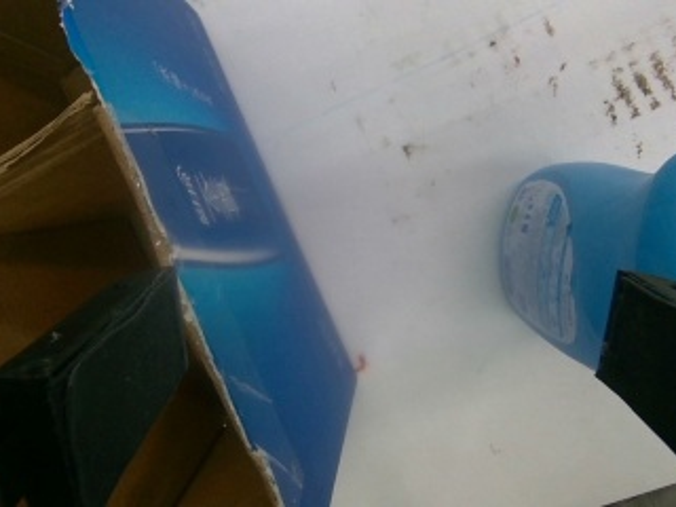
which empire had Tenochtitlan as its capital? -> the Aztec Empire
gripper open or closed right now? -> open
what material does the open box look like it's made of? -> cardboard
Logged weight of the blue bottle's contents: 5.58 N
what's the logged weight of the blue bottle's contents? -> 5.58 N
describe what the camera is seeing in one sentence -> An open blue cardboard box on the left and a blue bottle with a pale label on the right, on a scuffed white surface, with dark gripper fingers at both edges.
Order pixel [560, 463] and the carton @ [214, 212] by distance to the camera: which is closest? -> carton @ [214, 212]
